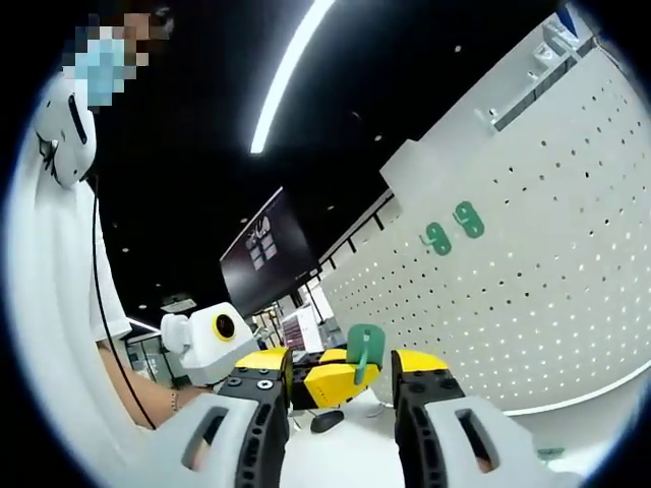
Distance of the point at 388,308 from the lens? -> 0.367 m
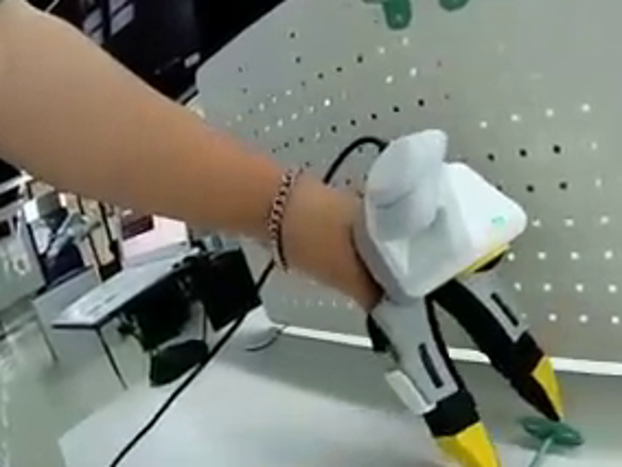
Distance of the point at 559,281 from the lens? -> 0.302 m
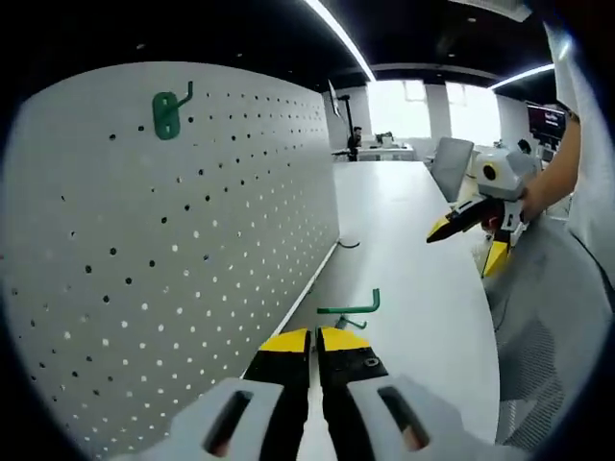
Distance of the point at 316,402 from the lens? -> 0.186 m
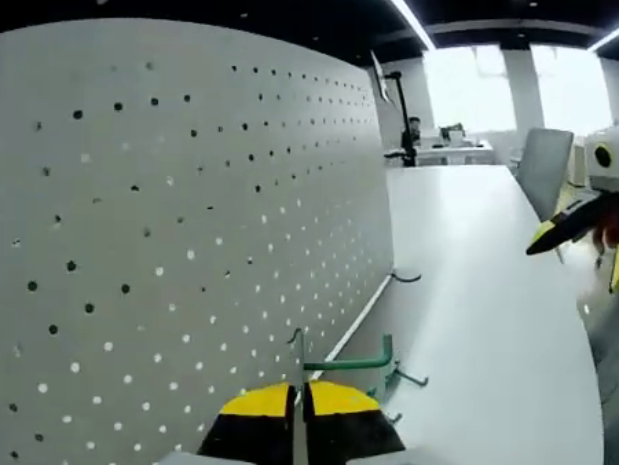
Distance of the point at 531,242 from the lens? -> 0.255 m
